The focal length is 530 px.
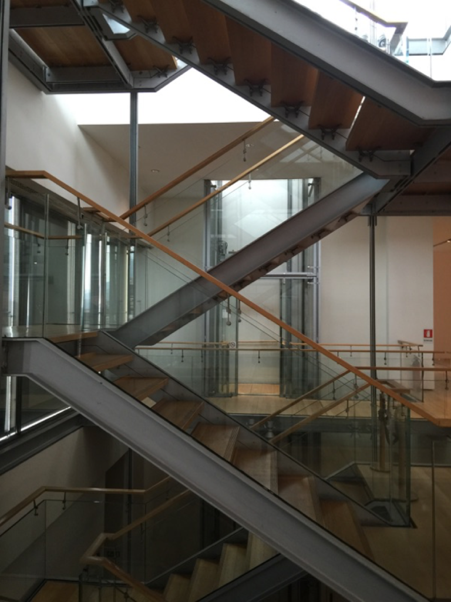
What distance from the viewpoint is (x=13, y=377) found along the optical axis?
5652mm

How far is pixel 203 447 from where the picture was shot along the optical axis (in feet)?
10.9

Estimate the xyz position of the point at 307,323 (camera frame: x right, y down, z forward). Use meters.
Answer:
(1.56, 0.42, 10.11)

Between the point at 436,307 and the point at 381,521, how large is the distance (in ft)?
39.7

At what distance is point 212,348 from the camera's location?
13.1 feet

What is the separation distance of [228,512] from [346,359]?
6.31 m

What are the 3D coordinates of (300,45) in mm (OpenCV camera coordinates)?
(453, -1545, 3225)

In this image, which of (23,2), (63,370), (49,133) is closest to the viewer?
(63,370)

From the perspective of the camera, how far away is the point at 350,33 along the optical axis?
317cm

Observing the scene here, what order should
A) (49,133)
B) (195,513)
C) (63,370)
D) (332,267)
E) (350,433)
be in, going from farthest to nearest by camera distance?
(332,267), (49,133), (195,513), (350,433), (63,370)

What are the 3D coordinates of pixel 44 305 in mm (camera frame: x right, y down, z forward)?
(-1195, 33, 3512)

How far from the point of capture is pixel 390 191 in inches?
211

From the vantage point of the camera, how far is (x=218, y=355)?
4.02 meters

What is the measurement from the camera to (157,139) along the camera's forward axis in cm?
855

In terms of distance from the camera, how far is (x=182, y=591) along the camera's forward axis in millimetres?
4500

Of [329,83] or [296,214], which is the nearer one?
[329,83]

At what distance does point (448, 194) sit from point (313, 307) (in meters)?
4.40

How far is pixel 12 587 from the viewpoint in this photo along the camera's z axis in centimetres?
446

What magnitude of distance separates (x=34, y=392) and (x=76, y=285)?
9.20 ft

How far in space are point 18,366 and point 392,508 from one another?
2862mm

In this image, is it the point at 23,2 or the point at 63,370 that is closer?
the point at 63,370

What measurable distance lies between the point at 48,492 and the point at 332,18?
449 centimetres

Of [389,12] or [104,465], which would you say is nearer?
[389,12]
